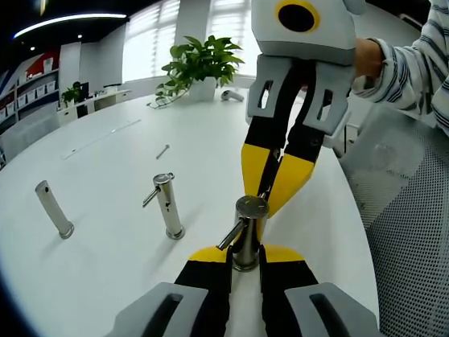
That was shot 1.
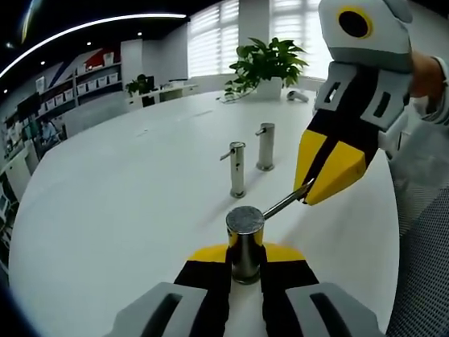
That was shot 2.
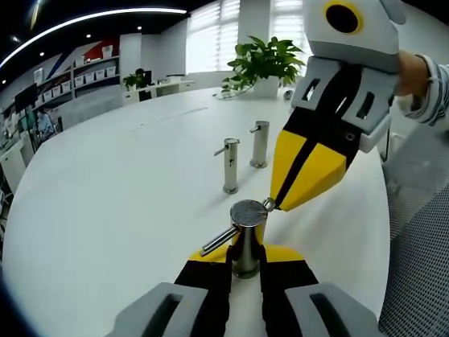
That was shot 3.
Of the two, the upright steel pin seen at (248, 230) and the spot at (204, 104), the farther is the spot at (204, 104).
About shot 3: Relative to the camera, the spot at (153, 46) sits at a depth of 4.00 m.
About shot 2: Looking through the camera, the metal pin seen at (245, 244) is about 0.08 m away.
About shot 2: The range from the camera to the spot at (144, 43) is 3.78 m.
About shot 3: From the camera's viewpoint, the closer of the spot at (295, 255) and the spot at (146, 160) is the spot at (295, 255).
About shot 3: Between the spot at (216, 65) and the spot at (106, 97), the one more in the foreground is the spot at (106, 97).
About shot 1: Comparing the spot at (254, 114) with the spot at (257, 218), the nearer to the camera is the spot at (257, 218).
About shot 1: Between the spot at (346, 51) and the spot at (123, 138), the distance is 0.43 m.
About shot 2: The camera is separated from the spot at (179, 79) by 3.45 m.
